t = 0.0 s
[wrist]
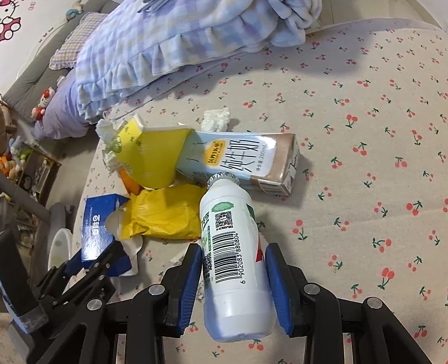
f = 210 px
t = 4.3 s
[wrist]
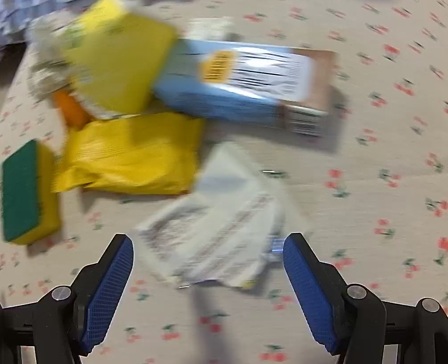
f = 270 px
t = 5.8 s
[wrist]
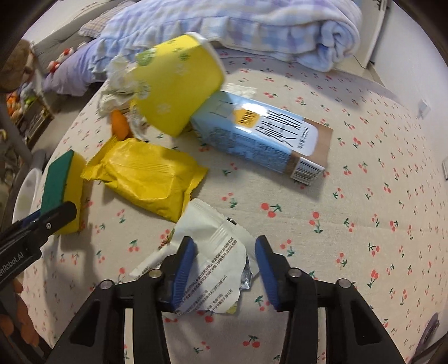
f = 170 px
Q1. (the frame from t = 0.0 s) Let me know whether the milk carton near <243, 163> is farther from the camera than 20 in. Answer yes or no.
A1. no

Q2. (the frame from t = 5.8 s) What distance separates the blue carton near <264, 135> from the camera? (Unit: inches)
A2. 4.9 in

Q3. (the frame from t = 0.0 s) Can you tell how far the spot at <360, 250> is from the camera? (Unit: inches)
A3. 5.6 in

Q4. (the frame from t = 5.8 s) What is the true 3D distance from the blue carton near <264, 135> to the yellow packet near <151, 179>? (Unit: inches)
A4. 3.9 in

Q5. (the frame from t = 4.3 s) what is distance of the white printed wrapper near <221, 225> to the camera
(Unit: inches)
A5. 6.7 in

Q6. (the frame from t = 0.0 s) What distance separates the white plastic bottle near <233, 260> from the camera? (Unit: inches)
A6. 4.0 in

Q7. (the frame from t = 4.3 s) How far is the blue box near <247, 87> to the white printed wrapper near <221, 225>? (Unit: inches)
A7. 3.4 in

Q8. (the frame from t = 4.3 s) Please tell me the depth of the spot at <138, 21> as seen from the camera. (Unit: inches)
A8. 4.8 in

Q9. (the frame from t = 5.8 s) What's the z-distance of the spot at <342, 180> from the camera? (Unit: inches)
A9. 5.7 in

